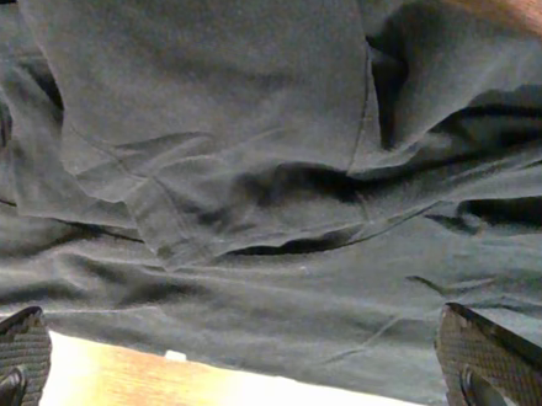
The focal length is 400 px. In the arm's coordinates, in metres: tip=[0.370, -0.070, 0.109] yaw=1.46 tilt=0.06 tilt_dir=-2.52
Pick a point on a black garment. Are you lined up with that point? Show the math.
Black garment: at (287, 159)
Going straight down, the gripper lands at: (253, 174)
Offset right in the picture ≈ 0.015 m
Offset up in the picture ≈ 0.012 m
Picture right, in the arm's axes = (cos(yaw), sin(yaw)) = (cos(1.46), sin(1.46)) = (0.111, 0.994)
Picture up, in the arm's axes = (-sin(yaw), cos(yaw)) = (-0.994, 0.111)
Move = offset right × picture right + offset up × picture up = 0.015 × (0.111, 0.994) + 0.012 × (-0.994, 0.111) = (-0.010, 0.016) m
New position = tip + move = (0.370, -0.070) + (-0.010, 0.016) = (0.360, -0.054) m
Distance to move = √((-0.010)² + 0.016²) = 0.019 m
Lined up (within 0.02 m)? 0.019 < 0.02, so yes
